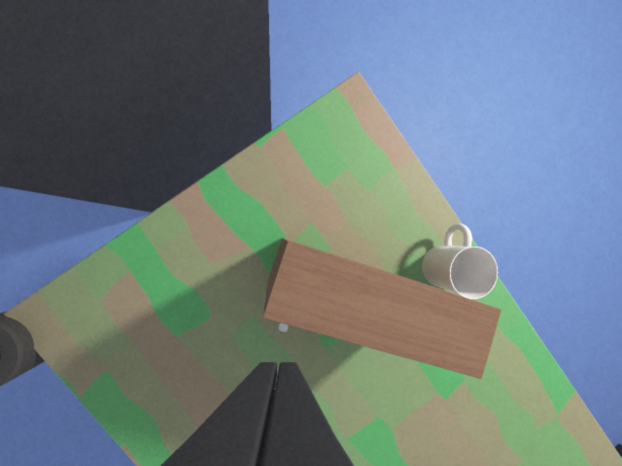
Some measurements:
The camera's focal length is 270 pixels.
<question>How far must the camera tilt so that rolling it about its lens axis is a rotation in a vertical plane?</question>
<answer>82°</answer>
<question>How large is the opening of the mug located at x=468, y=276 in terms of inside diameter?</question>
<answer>7.0 centimeters</answer>
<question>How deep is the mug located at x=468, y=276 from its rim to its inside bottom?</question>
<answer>7.0 centimeters</answer>
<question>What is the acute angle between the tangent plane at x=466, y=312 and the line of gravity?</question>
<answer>90°</answer>
